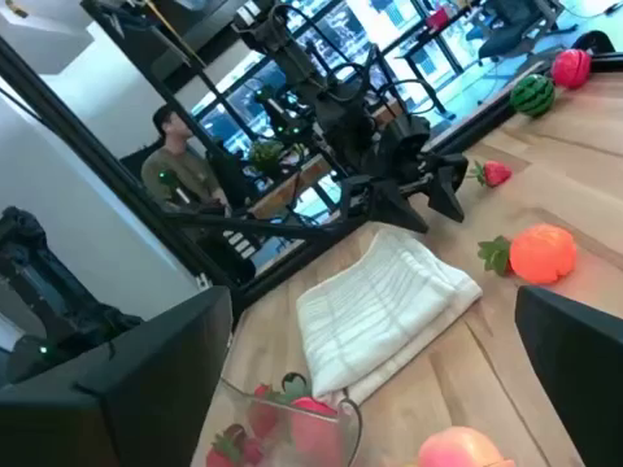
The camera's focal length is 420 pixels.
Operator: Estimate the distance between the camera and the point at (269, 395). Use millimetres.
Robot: 482 mm.
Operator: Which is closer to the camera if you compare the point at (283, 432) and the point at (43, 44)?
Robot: The point at (283, 432).
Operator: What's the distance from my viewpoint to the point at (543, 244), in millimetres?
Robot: 328 mm.
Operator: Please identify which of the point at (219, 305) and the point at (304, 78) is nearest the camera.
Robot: The point at (219, 305).
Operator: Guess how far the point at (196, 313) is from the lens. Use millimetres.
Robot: 89 mm.
